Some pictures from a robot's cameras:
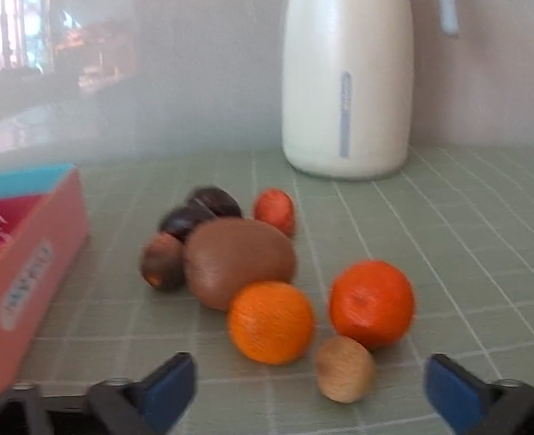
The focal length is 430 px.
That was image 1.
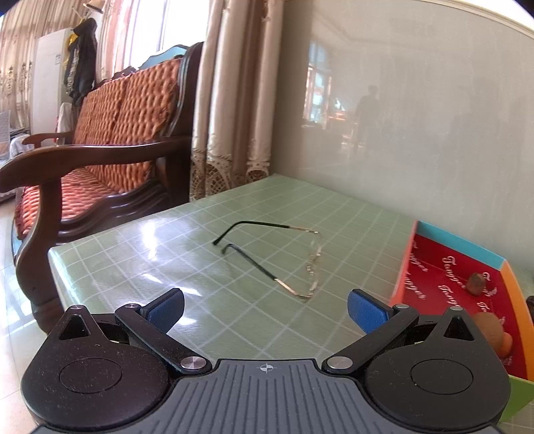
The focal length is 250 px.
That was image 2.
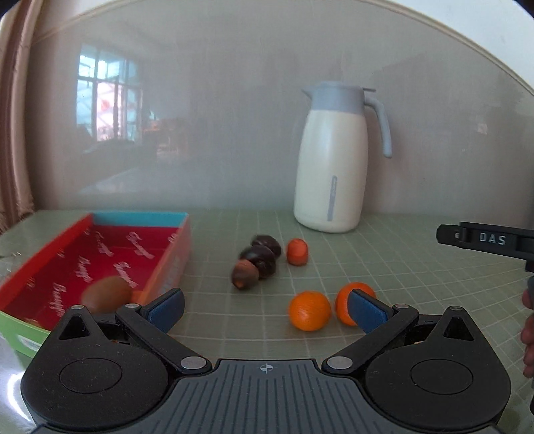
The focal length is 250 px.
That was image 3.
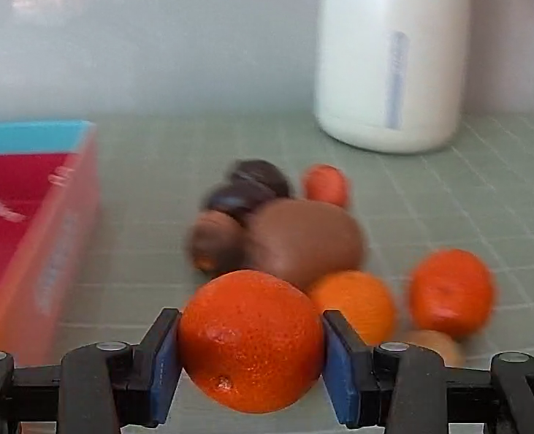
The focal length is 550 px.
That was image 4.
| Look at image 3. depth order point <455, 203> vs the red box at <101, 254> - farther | point <455, 203> |
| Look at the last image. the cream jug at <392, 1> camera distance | 37.8 cm |
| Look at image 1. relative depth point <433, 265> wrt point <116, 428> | 18.6 cm |
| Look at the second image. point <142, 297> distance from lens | 20.4 cm |
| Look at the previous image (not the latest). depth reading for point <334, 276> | 30.4 cm |
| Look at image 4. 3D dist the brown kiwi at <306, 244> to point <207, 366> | 13.6 cm |
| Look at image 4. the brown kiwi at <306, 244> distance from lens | 25.1 cm |
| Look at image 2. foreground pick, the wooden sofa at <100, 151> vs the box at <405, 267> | the box |
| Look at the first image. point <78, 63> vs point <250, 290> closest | point <250, 290> |
